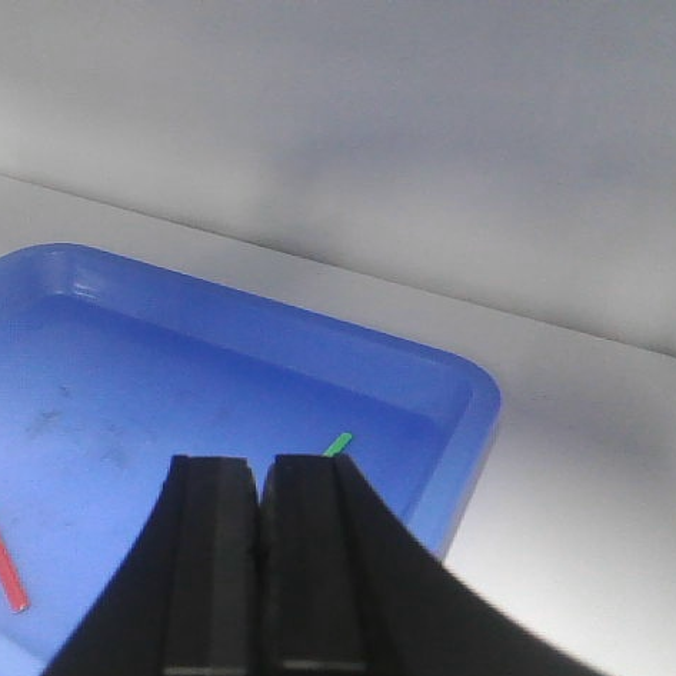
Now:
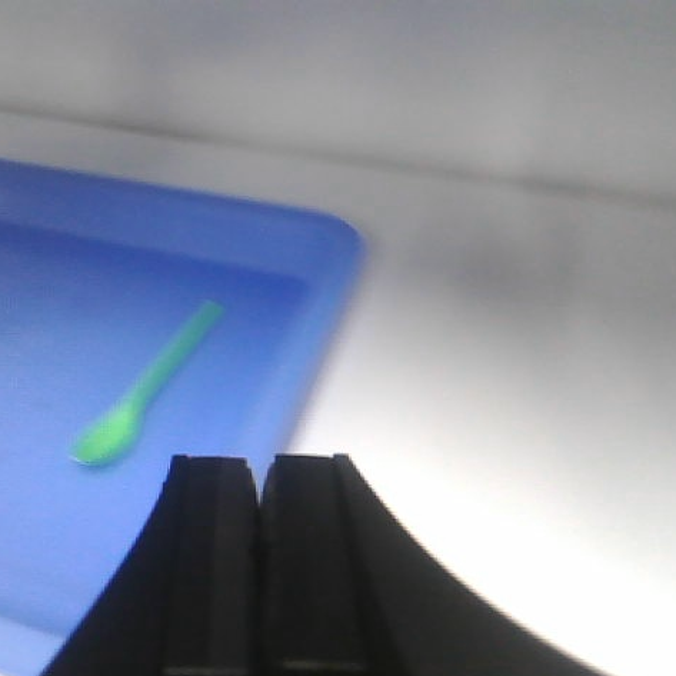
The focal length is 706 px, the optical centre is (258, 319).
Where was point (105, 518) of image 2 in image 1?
hidden
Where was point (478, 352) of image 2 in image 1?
[620, 525]
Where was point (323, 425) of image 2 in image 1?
hidden
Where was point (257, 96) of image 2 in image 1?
[399, 235]
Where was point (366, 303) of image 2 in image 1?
[501, 455]
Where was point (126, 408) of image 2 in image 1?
hidden
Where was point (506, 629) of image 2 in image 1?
on the gripper
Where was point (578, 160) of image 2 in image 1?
out of view
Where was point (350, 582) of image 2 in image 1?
on the gripper
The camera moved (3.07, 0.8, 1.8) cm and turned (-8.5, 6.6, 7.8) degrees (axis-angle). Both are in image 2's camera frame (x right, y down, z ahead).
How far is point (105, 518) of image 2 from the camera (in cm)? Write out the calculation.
Match in image 1: hidden, so can't triangulate
Depth by eye ≈ 25.5 cm
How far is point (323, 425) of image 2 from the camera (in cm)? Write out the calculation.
Match in image 1: hidden, so can't triangulate
Depth by eye ≈ 29.6 cm
